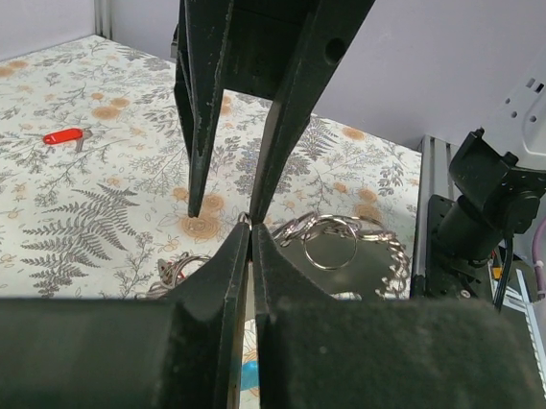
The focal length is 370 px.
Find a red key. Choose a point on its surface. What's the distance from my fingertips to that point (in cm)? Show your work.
Where the fingertips would meet: at (248, 230), depth ≈ 14.9 cm
Red key: at (69, 134), depth ≈ 49.3 cm
Forward = object depth - fingertip depth = 49.3 - 14.9 = 34.4 cm
Right of the fingertips ≈ -24.7 cm
Down from the fingertips ≈ -8.3 cm
Total distance = sqrt(forward^2 + right^2 + down^2) = sqrt(34.4^2 + (-24.7)^2 + (-8.3)^2) = 43.2 cm
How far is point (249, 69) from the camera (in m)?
0.184
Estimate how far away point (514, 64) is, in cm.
60.8
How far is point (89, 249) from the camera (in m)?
0.361
